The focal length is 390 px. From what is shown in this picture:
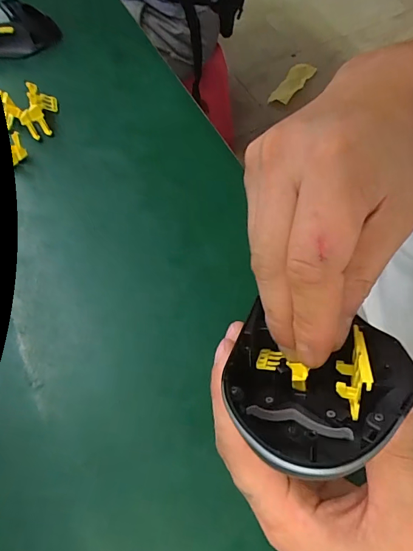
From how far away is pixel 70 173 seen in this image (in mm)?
385

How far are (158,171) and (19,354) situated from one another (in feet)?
0.703

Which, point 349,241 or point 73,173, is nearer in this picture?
point 349,241

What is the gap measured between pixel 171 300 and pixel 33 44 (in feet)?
1.203

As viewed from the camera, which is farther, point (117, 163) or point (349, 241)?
point (117, 163)

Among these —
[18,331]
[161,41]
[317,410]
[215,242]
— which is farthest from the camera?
[161,41]

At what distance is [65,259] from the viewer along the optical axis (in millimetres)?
342

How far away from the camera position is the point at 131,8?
667 millimetres

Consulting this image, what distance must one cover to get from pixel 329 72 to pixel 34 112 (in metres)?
1.465

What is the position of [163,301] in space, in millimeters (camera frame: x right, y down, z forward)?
(-36, 21, 319)

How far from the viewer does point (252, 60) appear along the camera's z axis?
1.480 m

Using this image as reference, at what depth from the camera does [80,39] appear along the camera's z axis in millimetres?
483

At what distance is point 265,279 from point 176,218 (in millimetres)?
206

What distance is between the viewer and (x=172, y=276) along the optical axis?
1.091 feet

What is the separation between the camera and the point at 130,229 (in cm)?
36.1

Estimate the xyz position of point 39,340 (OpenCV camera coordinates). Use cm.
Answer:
(-13.1, 5.1, 30.7)

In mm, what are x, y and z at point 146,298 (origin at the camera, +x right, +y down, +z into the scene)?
(-50, 19, 323)

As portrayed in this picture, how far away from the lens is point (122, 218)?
1.205ft

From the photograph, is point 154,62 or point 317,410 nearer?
point 317,410

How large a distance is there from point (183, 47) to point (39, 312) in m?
0.631

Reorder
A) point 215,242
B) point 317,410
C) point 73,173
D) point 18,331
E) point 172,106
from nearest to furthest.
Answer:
point 317,410, point 18,331, point 215,242, point 73,173, point 172,106

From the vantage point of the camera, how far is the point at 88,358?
0.302 meters

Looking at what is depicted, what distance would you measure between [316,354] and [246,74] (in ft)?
4.837
